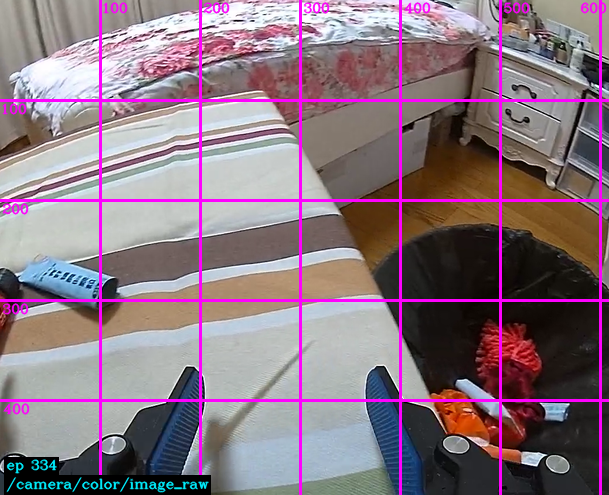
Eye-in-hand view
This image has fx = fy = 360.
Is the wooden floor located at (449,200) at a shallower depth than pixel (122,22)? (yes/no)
Yes.
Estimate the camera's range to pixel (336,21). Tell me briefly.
87.3cm or so.
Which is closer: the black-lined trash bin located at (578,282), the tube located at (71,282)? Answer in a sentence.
The tube is nearer.
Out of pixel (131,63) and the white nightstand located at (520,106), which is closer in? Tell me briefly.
Pixel (131,63), by the look of it.
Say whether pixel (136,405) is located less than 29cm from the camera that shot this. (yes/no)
Yes.
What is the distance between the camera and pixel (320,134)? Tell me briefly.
Estimated at 94.5cm.
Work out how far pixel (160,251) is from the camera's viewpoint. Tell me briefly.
Estimated at 18.9cm.
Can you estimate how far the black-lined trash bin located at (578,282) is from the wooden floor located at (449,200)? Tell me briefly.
~110.5cm
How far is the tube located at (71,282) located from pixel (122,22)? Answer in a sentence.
It comes to 304.0cm.
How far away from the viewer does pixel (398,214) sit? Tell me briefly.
Looks like 125.1cm.
